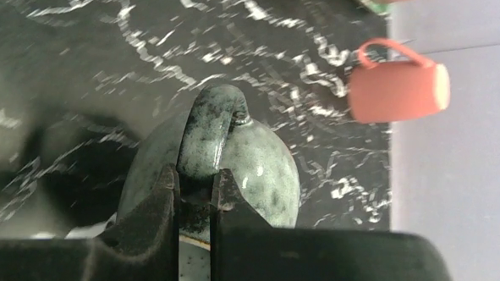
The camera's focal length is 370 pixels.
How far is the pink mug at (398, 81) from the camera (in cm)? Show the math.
Physical span: about 9.8 cm
Edges: (396, 42), (400, 120)
Span in pixels = sqrt((400 - 396)^2 + (120 - 42)^2) = 78 px
Distance = focal length * physical span / span in pixels = 370 * 9.8 / 78 = 46.5 cm
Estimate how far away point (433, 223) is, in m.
0.57
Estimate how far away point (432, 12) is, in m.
0.59
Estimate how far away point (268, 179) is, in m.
0.17
